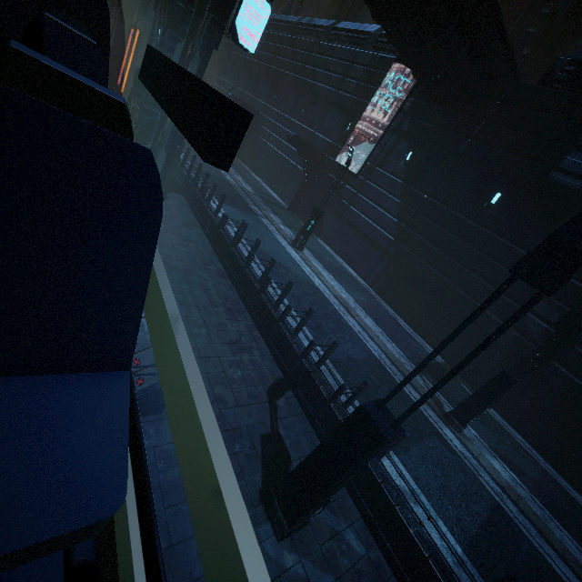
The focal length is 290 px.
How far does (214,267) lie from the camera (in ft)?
31.3

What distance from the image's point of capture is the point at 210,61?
1639 inches

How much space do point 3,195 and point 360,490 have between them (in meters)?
6.35

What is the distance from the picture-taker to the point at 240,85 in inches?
1337

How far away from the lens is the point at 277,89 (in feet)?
91.7

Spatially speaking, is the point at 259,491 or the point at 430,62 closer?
the point at 259,491

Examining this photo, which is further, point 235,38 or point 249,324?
point 235,38

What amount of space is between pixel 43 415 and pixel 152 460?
4.23 meters

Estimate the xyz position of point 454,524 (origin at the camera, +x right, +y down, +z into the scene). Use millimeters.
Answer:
(3491, 4988, 6223)

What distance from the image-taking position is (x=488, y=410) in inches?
484

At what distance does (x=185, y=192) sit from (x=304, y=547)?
13.2 meters

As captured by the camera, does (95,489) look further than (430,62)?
No

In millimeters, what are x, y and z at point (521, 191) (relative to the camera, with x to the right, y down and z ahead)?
(10336, -4464, 13047)

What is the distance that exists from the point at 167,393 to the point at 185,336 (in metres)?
0.24

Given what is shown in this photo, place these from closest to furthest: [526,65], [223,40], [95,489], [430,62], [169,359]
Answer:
[95,489], [169,359], [430,62], [526,65], [223,40]

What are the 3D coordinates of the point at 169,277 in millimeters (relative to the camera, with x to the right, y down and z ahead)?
(-3266, -355, 7828)

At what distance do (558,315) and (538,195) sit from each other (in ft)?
17.1

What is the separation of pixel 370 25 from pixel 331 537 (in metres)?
29.7

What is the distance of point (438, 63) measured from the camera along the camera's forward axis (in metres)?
12.7

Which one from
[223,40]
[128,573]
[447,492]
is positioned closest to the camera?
[128,573]

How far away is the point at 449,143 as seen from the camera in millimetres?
15414

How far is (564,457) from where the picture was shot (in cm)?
1102

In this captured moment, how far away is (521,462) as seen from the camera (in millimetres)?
10125
